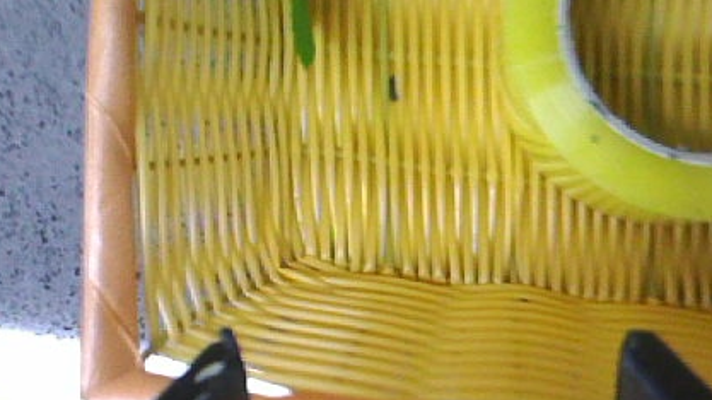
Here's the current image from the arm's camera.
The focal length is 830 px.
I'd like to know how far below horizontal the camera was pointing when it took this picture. 82°
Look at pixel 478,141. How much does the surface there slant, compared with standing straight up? 87°
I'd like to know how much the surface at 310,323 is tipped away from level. 66°
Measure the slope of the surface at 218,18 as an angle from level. 56°
